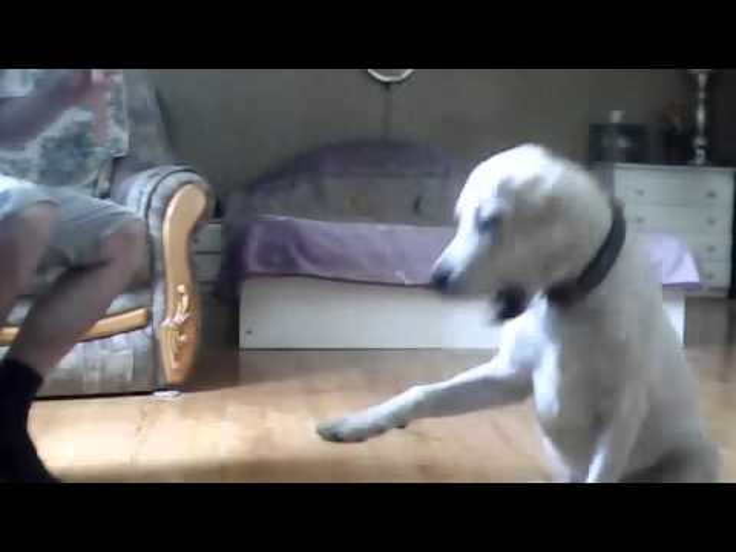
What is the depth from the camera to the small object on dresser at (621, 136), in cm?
473.4
